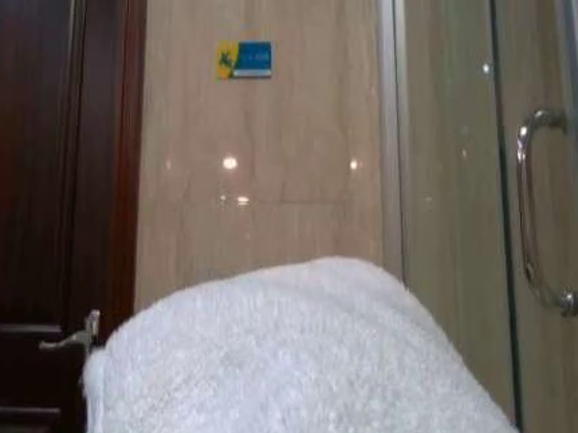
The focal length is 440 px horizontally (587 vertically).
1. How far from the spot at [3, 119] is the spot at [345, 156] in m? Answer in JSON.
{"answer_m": 0.803}
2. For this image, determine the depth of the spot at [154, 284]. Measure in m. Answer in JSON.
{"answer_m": 0.844}
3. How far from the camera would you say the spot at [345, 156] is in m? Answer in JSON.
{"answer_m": 0.905}
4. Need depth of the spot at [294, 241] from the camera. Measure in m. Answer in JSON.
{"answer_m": 0.869}
